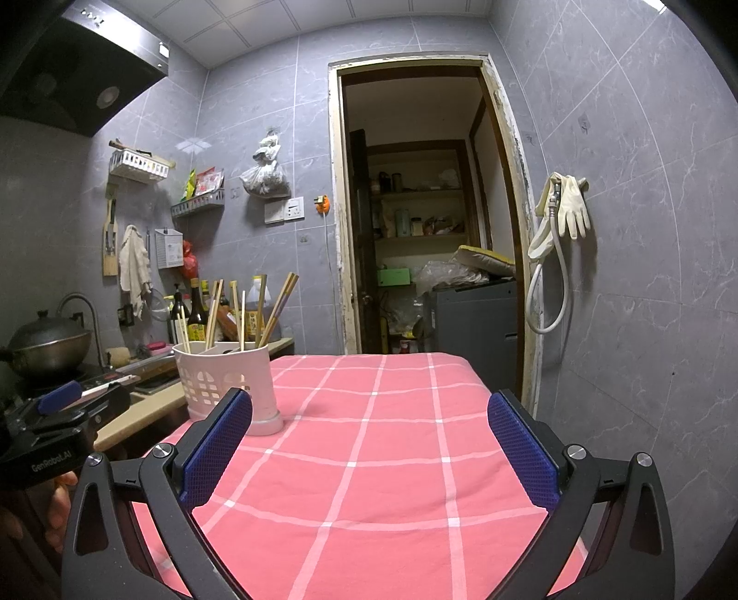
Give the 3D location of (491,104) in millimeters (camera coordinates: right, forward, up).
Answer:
(567, 946, 925)

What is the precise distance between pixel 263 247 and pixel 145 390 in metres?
0.745

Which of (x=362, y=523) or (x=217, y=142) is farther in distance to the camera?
(x=217, y=142)

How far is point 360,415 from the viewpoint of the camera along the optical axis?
1.364ft

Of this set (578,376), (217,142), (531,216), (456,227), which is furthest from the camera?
(456,227)

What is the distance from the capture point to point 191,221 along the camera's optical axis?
44.43 inches

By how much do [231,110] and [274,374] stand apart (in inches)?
51.61

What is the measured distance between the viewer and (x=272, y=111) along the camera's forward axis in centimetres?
101.8

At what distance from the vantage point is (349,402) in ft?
1.530

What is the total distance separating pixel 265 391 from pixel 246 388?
28 mm

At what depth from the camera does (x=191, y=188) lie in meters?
1.009

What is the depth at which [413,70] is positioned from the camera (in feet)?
3.220

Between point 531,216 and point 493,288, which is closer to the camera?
point 531,216

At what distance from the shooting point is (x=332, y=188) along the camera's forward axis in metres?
1.024

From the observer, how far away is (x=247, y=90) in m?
1.023

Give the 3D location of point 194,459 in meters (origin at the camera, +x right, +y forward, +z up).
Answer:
(-0.052, 0.065, -0.045)

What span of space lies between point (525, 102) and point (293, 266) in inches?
48.66

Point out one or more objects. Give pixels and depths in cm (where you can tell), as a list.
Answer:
- white slotted utensil holder (226, 383)
- pink checked tablecloth (369, 462): 29.3 cm
